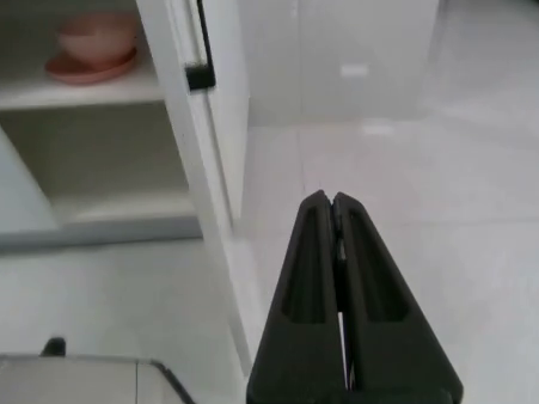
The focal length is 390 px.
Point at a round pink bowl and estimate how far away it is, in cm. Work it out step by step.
Position in the image: (97, 43)
Endpoints: (59, 40), (134, 40)
Size in pixels = 134 - 59 = 75 px
Physical size ≈ 12.9 cm
Depth = focal length * physical size / size in pixels = 390 * 12.9 / 75 = 67.1 cm
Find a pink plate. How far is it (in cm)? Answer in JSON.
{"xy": [68, 71], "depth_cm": 73.7}
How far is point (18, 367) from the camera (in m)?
0.523
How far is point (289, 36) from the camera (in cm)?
117.8
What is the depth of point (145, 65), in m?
0.759
